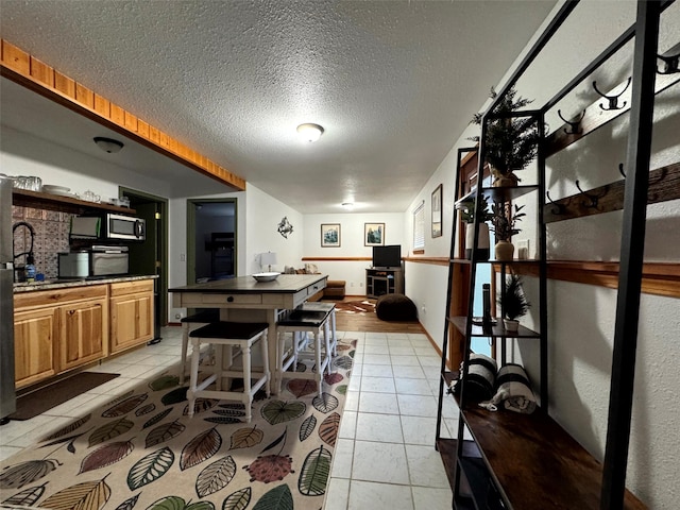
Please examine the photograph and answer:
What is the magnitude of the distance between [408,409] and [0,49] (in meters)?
3.23

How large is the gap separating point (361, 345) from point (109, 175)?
145 inches

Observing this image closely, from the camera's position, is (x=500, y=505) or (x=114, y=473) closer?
(x=500, y=505)

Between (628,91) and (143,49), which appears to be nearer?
(628,91)

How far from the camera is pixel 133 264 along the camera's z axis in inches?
158

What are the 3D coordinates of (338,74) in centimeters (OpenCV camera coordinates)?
(-1, -111, 164)

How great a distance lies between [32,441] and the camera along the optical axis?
1588 mm

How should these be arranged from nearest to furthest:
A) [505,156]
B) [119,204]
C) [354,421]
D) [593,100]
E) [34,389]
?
[593,100] → [505,156] → [354,421] → [34,389] → [119,204]

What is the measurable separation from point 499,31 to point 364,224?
18.9 ft

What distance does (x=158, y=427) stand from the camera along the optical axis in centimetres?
172

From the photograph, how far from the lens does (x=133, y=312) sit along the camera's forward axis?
9.95 ft

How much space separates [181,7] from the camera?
47.5 inches

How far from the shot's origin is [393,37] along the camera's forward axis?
1.37 metres

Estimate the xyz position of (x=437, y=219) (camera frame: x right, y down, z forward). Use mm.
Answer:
(1195, -438, 3270)

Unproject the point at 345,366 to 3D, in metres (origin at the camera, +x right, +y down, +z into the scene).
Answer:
(0.06, 1.12, 2.69)

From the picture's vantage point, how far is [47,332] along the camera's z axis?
220cm

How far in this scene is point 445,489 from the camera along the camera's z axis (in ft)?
4.19

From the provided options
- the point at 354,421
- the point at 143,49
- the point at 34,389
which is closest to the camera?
the point at 143,49

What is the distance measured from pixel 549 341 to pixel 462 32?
5.02ft

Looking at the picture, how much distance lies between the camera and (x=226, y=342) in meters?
1.80

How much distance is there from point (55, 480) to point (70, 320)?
155cm

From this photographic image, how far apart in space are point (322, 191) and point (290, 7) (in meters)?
3.53
